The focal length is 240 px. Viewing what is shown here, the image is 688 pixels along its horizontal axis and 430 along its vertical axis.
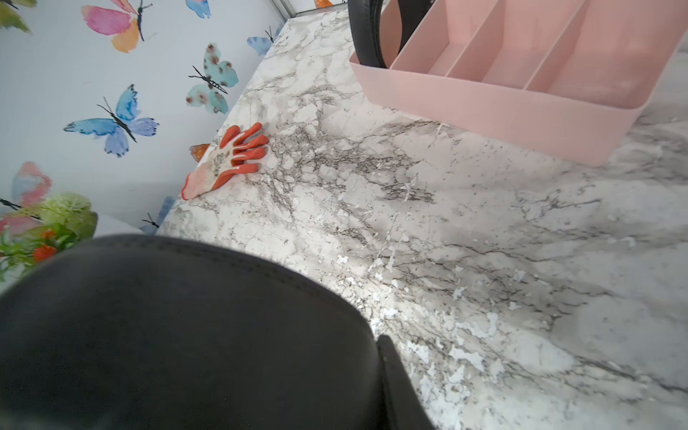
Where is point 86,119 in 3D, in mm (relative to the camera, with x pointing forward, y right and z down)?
(462, -500, -169)

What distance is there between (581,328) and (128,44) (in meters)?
0.781

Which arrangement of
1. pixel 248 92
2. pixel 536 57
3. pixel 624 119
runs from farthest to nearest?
pixel 248 92, pixel 536 57, pixel 624 119

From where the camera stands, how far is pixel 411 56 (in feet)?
0.971

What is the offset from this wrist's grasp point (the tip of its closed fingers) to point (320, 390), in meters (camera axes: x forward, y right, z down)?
(-0.041, -0.006, -0.014)

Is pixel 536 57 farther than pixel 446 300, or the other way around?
pixel 536 57

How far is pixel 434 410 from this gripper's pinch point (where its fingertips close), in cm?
17.3

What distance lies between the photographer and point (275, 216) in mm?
385

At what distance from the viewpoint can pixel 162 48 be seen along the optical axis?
511 millimetres

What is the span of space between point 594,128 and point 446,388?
228 mm

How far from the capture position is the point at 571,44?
9.39 inches

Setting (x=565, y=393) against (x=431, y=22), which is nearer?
(x=565, y=393)

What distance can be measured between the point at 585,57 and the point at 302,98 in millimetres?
402

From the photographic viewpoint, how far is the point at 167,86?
53.6 cm

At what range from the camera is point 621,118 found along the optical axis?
0.541 ft

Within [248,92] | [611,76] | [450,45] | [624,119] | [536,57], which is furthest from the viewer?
[248,92]

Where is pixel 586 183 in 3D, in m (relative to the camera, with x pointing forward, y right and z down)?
(0.214, 0.214, -0.025)

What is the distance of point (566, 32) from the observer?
0.698 feet

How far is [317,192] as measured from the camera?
0.361m

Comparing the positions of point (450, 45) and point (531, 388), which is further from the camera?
point (450, 45)

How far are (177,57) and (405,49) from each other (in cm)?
52.8

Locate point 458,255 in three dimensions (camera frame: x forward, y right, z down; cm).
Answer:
(24.1, 11.3, 3.9)

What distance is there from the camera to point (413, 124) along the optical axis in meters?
0.322

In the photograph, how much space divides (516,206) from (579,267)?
6.5 centimetres

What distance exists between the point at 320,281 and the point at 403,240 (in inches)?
4.54

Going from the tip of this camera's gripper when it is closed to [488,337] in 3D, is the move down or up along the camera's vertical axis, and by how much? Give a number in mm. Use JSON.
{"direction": "down", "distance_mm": 49}

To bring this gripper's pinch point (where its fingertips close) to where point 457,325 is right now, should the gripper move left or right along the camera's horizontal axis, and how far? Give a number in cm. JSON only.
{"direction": "right", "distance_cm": 10.2}
